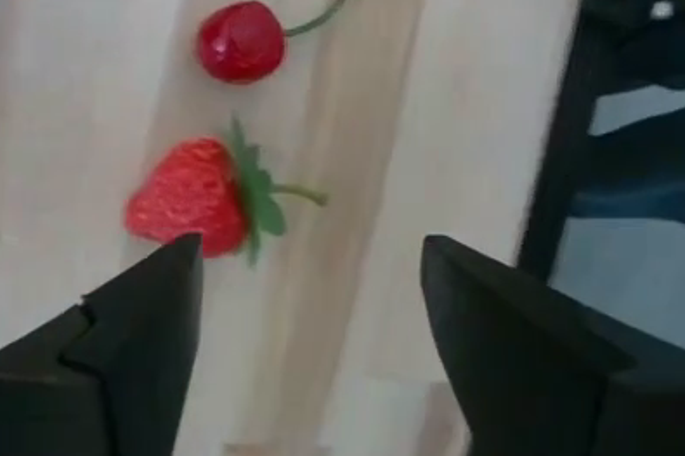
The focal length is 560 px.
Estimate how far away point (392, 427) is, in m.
0.203
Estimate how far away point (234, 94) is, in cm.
16.7
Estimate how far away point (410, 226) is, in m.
0.193
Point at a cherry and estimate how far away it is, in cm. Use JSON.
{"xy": [236, 40], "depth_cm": 14.6}
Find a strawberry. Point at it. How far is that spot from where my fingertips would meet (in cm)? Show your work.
Where the fingertips would meet: at (315, 257), depth ≈ 11.0 cm
Strawberry: at (195, 196), depth ≈ 13.9 cm
Forward = object depth - fingertip depth = 13.9 - 11.0 = 2.9 cm
Right of the fingertips ≈ -2.7 cm
Down from the fingertips ≈ -1.0 cm
Total distance = sqrt(forward^2 + right^2 + down^2) = sqrt(2.9^2 + (-2.7)^2 + (-1.0)^2) = 4.1 cm
